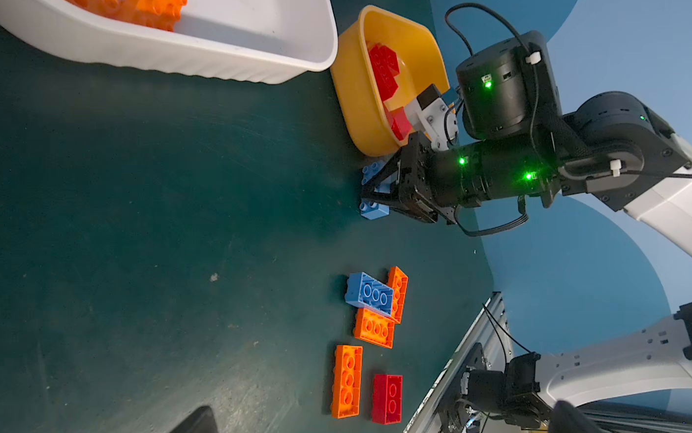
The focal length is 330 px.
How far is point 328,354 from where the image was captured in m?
0.337

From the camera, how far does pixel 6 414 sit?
0.181m

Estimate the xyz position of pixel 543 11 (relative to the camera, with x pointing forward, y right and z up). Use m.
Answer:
(0.619, 0.398, 0.384)

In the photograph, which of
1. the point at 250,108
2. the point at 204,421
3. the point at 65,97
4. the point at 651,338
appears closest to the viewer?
the point at 204,421

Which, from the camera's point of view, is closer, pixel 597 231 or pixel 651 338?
pixel 651 338

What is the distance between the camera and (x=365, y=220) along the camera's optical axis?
414 millimetres

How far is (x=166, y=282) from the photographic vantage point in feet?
0.791

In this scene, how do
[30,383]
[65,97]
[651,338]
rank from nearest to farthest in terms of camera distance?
[30,383] < [65,97] < [651,338]

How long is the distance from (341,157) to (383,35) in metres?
0.194

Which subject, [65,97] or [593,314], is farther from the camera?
[593,314]

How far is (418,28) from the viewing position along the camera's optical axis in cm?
48.0

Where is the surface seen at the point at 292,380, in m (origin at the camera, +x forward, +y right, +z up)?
(0.303, -0.046, -0.137)

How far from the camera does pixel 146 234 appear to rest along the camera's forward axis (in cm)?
23.7

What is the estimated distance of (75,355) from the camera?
0.203 meters

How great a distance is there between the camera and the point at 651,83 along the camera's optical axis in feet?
1.774

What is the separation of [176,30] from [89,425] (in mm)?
252

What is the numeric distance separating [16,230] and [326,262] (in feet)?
0.733

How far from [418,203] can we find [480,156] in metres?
0.071

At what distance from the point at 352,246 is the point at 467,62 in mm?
217

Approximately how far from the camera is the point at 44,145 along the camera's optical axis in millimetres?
206

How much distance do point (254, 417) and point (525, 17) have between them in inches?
30.75

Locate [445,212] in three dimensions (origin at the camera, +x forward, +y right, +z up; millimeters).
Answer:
(322, 101, 3)

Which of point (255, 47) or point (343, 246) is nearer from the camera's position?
point (255, 47)
